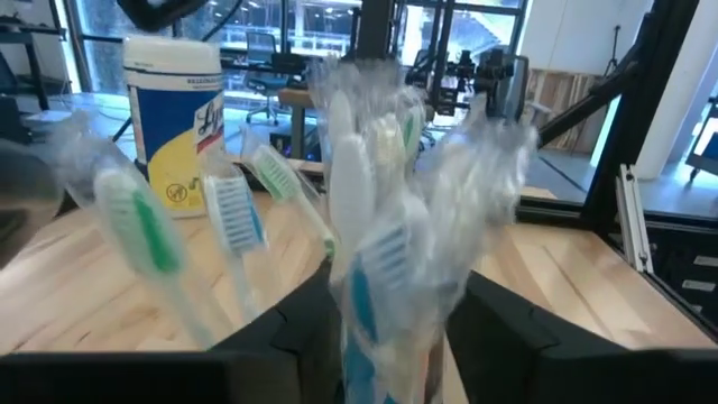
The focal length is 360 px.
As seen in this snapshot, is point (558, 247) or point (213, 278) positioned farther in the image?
point (558, 247)

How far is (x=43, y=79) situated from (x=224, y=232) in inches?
191.93

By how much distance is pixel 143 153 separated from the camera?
17.19 inches

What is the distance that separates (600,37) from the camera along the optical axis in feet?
12.581

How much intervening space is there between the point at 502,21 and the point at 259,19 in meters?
2.727

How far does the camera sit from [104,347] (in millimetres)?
271

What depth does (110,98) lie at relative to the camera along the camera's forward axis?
14.486 ft

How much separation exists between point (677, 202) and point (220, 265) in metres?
4.143

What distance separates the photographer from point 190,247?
40.9cm

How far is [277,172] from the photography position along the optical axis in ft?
0.637

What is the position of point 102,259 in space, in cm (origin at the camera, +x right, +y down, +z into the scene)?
(-26.6, 5.6, 37.0)

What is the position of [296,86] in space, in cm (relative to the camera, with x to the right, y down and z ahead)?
(-32.9, -60.4, 185.1)

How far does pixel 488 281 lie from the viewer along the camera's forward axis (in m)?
0.088

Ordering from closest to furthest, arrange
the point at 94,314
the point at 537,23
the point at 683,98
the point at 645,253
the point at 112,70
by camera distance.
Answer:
the point at 94,314 → the point at 645,253 → the point at 683,98 → the point at 537,23 → the point at 112,70

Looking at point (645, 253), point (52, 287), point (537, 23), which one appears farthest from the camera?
point (537, 23)

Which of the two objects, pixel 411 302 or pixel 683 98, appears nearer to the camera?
pixel 411 302

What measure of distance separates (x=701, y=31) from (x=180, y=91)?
4.525m

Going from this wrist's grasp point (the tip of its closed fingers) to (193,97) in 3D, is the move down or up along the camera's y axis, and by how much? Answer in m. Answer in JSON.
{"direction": "up", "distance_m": 0.147}

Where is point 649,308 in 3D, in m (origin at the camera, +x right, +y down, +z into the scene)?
(0.305, 0.109, 0.381)

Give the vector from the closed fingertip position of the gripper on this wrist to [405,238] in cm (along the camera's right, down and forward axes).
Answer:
(-0.2, -1.3, -4.3)

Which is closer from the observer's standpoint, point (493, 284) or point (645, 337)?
point (493, 284)

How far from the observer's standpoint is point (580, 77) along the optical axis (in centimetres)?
397.9

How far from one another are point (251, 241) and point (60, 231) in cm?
40.8

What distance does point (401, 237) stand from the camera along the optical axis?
0.219 ft

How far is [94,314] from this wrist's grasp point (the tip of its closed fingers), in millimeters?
309

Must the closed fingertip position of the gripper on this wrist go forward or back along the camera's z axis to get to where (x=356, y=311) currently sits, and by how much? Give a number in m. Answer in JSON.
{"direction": "back", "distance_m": 0.038}

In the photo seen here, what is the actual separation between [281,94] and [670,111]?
3.818 meters
